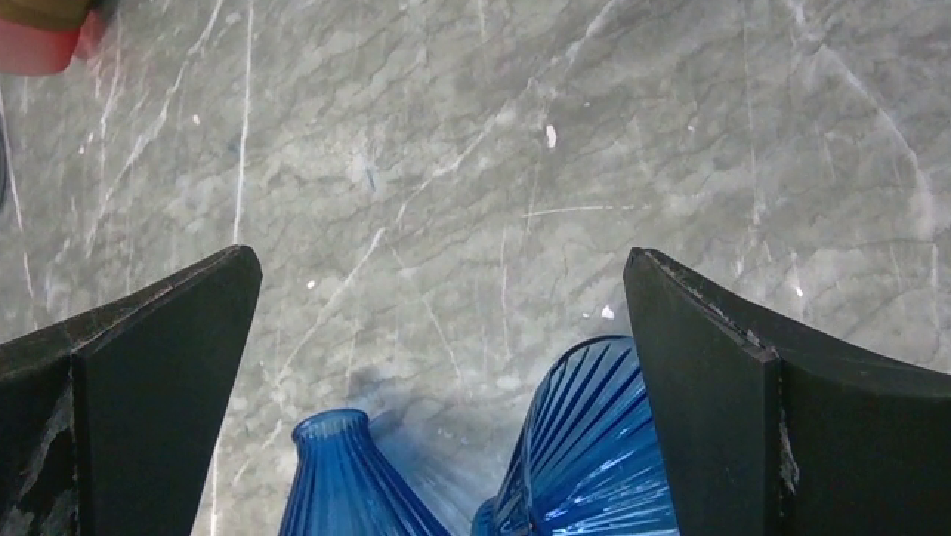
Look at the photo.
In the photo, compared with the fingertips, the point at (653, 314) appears lower.
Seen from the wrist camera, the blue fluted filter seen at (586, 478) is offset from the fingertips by 4.0 cm to the right.
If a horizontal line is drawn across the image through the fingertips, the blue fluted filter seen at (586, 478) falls below it.
